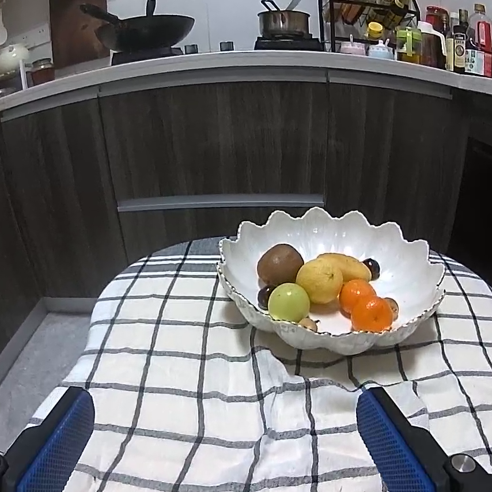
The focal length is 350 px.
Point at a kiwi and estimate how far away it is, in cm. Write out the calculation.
Pixel: (279, 267)
Edge pixels: (269, 285), (289, 245)
Span in the image = √((289 − 269)² + (285 − 245)²) = 45 px
Actual span ≈ 6.0 cm
Distance from the camera = focal length × actual span / span in the image = 350 × 6.0 / 45 = 46.7 cm
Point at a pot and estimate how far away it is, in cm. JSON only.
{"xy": [275, 22], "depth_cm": 83.6}
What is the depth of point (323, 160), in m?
0.860
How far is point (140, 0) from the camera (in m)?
1.029
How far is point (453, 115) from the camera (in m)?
0.725
